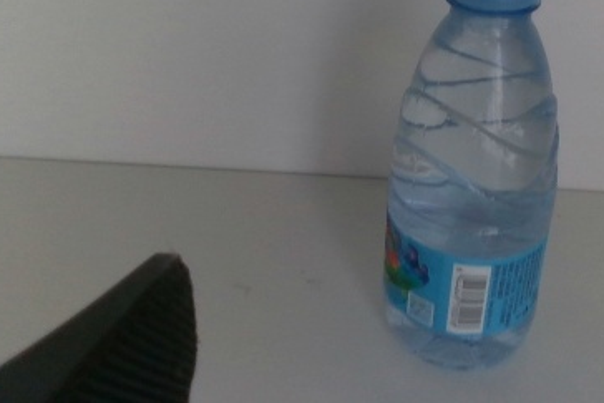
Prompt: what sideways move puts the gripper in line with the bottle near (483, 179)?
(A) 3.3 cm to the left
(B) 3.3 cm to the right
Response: B

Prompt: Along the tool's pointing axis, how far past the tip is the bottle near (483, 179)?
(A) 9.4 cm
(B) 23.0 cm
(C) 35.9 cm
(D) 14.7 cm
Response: D

